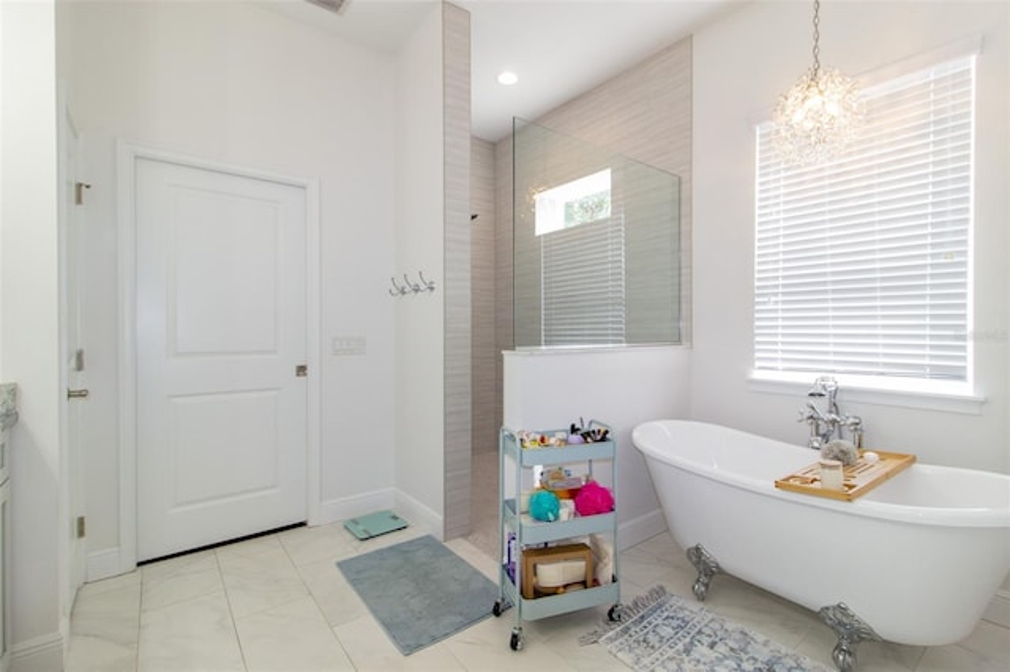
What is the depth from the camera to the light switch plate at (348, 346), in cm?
283.8
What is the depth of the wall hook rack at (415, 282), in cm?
278.8
